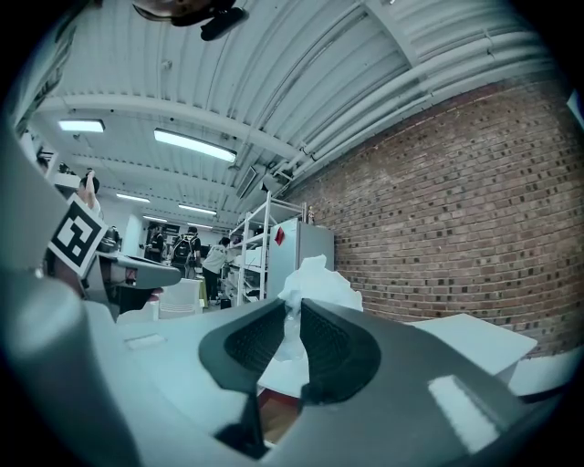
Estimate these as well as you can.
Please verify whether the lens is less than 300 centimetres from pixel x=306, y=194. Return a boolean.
true
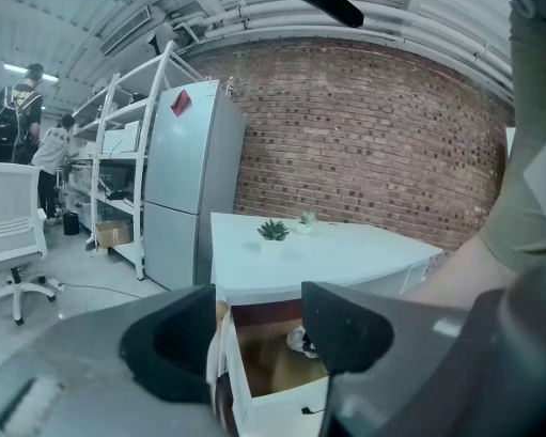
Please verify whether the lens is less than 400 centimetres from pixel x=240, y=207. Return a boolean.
true
